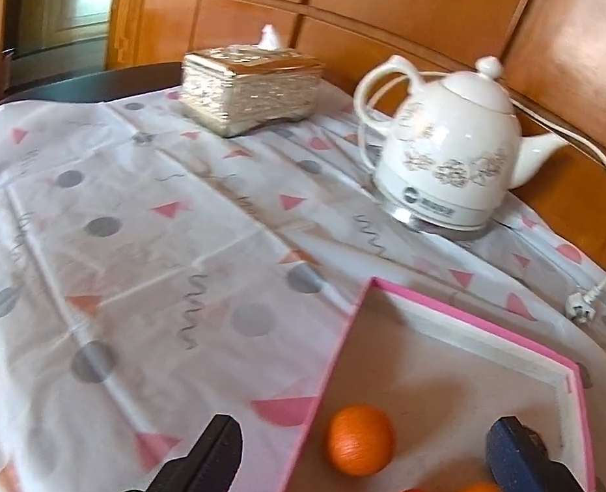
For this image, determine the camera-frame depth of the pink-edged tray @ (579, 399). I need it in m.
~0.227 meters
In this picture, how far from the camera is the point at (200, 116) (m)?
~0.515 meters
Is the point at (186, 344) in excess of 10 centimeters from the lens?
Yes
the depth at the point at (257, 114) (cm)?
~51.3 centimeters
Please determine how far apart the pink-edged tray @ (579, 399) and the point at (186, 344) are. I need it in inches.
~11.2 inches
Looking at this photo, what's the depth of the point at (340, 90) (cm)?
~63.7 centimeters
